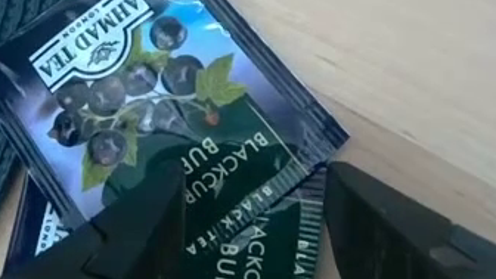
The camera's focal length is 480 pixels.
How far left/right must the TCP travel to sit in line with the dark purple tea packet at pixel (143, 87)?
Approximately 2.9 cm left.
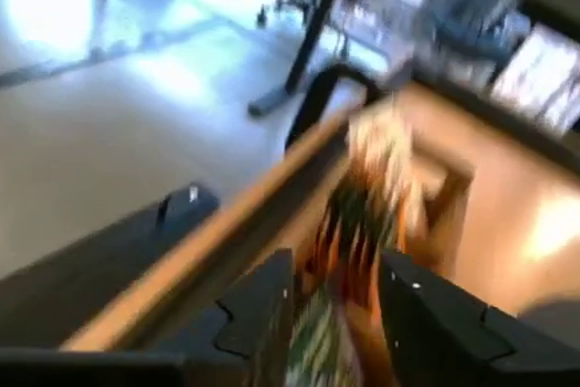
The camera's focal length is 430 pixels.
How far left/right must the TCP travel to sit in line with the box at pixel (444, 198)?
Approximately 9.9 cm right.
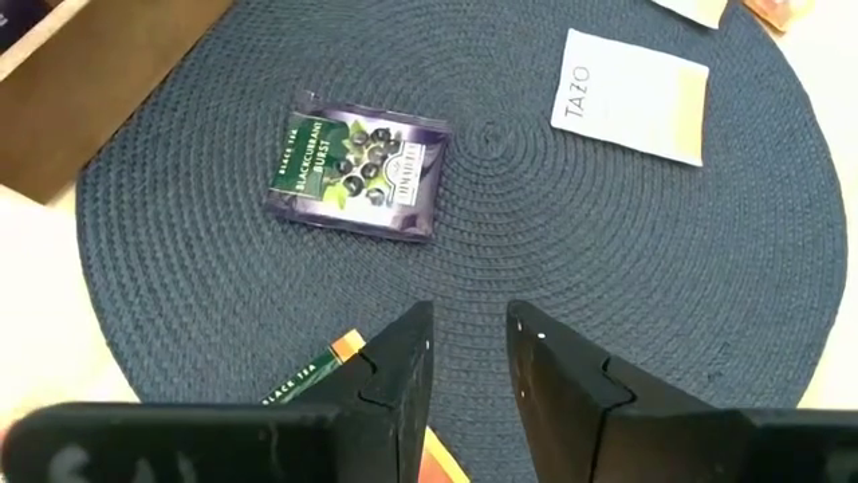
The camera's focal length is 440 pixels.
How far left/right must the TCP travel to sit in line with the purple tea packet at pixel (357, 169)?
Approximately 4.7 cm left.
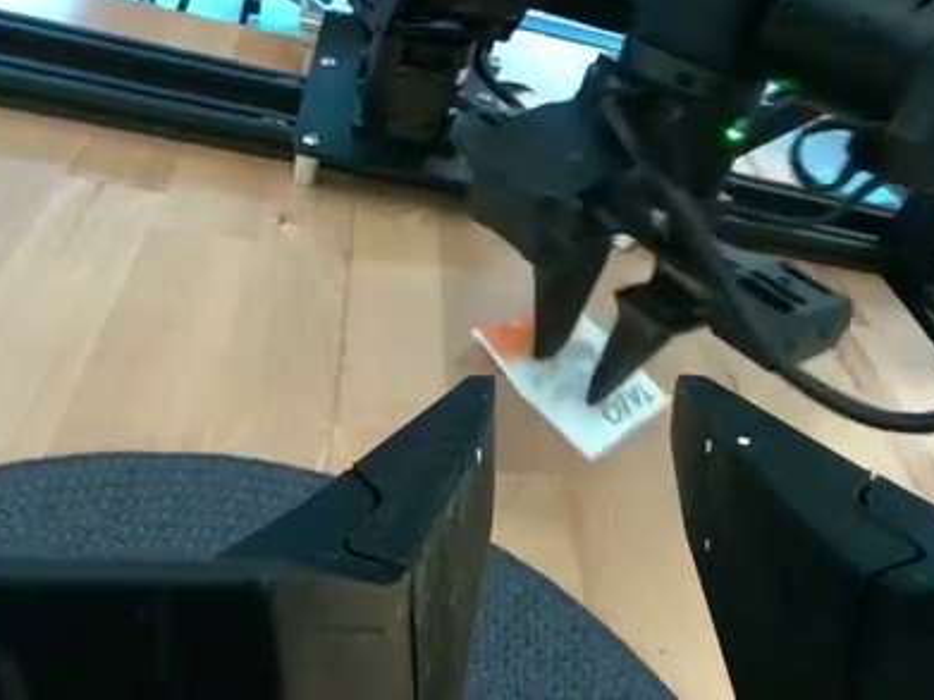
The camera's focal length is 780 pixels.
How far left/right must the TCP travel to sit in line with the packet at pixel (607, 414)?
Approximately 3.2 cm right.
